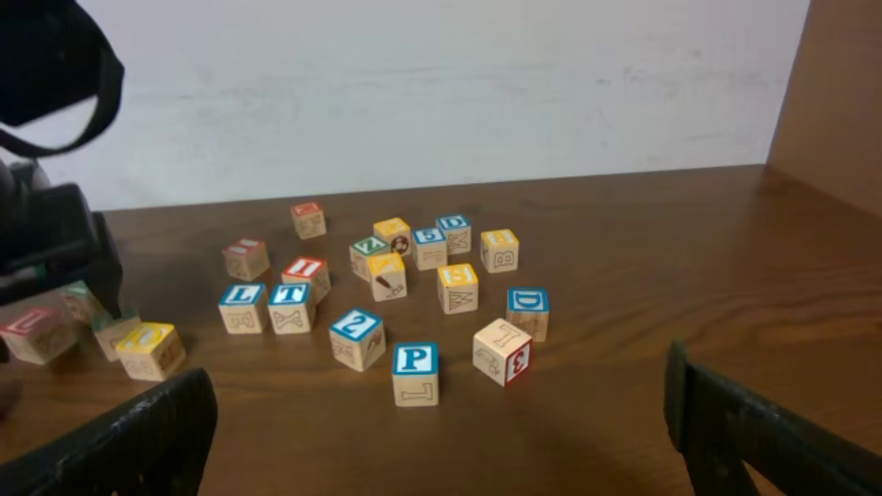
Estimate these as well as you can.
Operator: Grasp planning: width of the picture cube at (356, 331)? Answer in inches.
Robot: 1.8
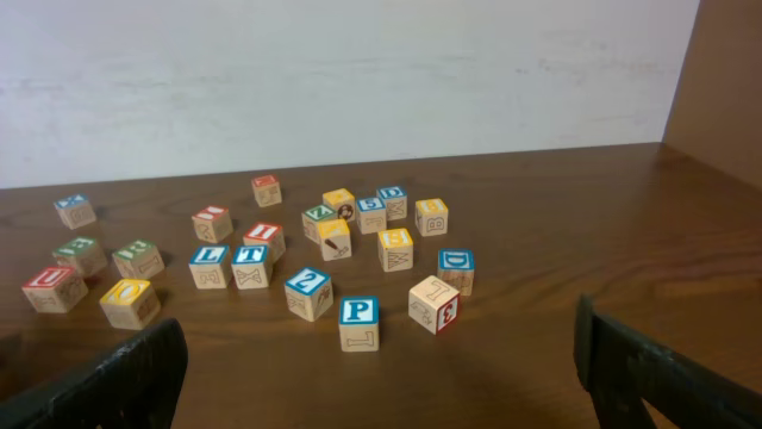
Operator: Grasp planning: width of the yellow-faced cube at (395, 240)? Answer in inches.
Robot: 1.3
